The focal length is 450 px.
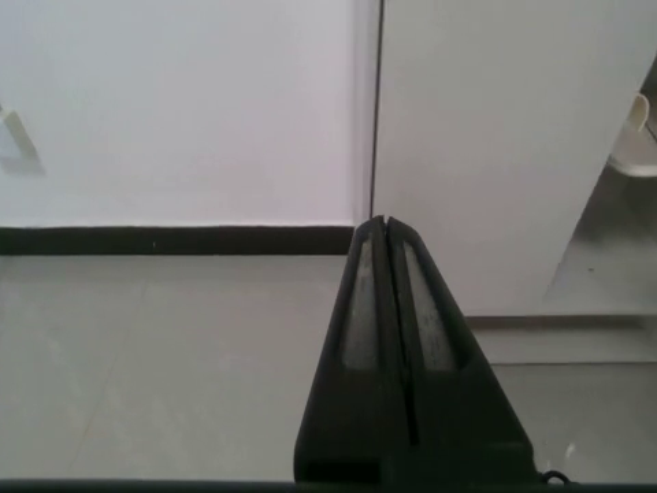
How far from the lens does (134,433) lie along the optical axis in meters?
0.717

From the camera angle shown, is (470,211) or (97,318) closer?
(470,211)

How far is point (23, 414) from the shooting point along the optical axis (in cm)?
74.3

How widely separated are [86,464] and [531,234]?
2.408 feet

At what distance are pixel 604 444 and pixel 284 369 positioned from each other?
54.9 cm

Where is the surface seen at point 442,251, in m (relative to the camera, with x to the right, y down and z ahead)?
(0.152, 0.006, 0.588)

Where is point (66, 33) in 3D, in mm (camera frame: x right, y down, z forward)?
(-398, -324, 694)

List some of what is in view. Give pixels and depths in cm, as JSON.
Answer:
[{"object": "pale grey tiled floor", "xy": [118, 370], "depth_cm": 79.1}]

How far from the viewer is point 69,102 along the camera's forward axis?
2.497 ft

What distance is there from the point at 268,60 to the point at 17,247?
0.666m

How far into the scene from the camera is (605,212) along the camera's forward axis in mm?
821

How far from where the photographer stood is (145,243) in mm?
936

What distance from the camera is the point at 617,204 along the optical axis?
2.731 feet

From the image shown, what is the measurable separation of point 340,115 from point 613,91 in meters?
0.430

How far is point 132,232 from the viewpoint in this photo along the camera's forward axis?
0.919 m

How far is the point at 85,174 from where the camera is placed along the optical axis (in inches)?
33.37

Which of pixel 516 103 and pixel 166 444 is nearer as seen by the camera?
pixel 516 103

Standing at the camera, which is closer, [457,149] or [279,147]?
[457,149]
